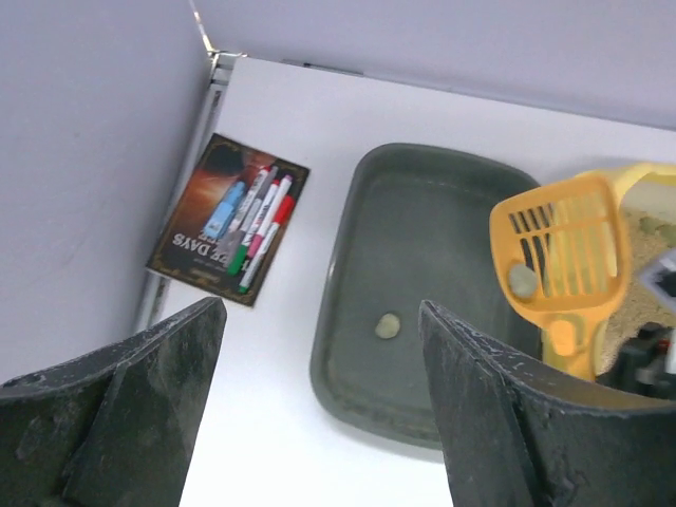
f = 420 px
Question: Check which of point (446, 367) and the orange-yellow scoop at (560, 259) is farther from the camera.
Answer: The orange-yellow scoop at (560, 259).

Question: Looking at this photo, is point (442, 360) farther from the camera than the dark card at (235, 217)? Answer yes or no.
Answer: No.

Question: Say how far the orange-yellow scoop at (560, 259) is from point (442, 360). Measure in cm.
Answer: 26.7cm.

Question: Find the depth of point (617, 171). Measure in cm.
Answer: 44.3cm.

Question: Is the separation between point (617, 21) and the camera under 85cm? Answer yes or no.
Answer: Yes.

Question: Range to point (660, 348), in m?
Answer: 0.279m.

